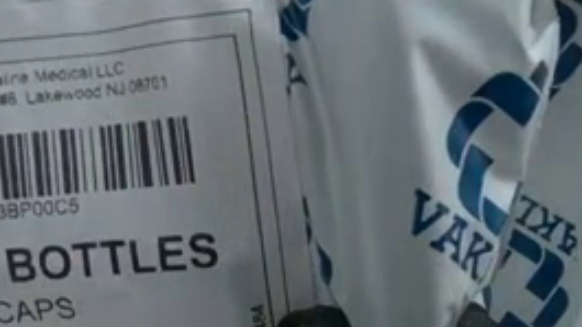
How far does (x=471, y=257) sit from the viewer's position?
0.318 ft

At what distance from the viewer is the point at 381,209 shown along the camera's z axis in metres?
0.098

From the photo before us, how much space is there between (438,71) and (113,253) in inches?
2.18

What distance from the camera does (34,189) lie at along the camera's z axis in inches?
4.30

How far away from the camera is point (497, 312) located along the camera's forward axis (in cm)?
11.2

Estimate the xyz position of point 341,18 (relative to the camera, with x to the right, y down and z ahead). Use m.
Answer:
(0.007, -0.020, 0.101)

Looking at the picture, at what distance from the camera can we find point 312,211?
0.104 m

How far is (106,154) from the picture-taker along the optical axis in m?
0.108

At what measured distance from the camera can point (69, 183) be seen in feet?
0.357

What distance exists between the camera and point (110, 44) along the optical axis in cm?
10.6

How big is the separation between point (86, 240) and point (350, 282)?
4.1 cm

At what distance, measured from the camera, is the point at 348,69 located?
10.0 cm

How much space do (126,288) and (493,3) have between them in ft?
0.225

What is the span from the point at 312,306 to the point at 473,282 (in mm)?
24

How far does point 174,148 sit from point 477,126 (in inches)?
1.74

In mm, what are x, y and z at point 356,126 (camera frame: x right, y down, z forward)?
(9, -5, 99)

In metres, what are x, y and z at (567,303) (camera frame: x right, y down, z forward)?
(0.046, 0.023, 0.113)
